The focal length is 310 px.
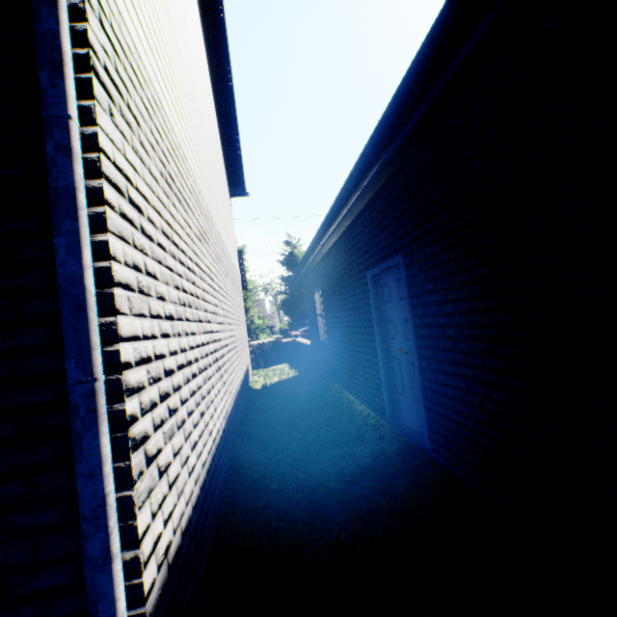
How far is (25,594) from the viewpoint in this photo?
3.87 ft

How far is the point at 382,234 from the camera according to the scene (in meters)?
4.12

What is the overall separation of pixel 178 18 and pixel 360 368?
587cm

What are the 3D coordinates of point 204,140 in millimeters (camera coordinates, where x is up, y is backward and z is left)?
(2874, -5270, 1770)

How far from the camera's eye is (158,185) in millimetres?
2133

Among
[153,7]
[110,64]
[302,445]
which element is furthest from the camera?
[302,445]

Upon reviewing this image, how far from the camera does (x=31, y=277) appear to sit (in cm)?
125

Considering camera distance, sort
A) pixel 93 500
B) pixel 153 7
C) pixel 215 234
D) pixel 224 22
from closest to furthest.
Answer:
1. pixel 93 500
2. pixel 153 7
3. pixel 215 234
4. pixel 224 22

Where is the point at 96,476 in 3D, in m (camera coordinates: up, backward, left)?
(-0.61, -1.13, 0.77)

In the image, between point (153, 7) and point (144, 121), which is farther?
point (153, 7)

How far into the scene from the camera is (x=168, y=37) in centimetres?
313

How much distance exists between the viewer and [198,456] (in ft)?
7.55

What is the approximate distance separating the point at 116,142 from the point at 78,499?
1.55m

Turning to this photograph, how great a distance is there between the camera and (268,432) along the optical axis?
4820 millimetres

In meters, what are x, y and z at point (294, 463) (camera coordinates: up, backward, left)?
(-1.97, -3.93, 0.18)

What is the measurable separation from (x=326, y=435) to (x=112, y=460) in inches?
146

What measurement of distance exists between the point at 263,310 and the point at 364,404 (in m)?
45.3

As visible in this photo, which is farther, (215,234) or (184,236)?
(215,234)

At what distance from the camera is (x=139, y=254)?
1.62 metres

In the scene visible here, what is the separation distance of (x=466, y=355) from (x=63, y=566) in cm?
283

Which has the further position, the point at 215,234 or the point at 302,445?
the point at 215,234

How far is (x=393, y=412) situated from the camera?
469cm

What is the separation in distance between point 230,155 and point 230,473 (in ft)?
33.9
